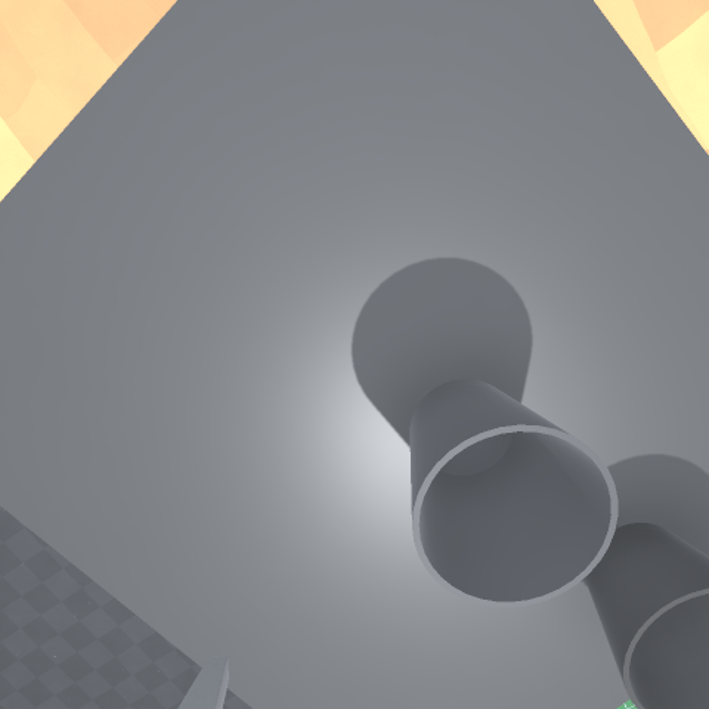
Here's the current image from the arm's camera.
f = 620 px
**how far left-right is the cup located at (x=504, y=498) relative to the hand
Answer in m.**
0.069m right

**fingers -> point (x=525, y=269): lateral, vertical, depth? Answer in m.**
0.079m right, 0.041m up, 0.251m forward

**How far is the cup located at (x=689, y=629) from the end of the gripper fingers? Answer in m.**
0.344m

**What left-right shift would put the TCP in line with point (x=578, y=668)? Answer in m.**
0.138m right

